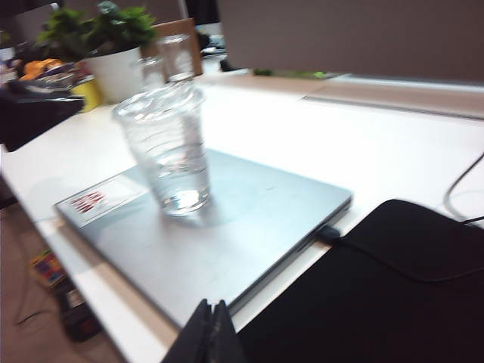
- Splitting the photo down the middle, which half would be safe to throw away if the cup is needed, right or left?
- right
- Starting from the middle of the photo, should the arm slide right or left to avoid the cup?
- right
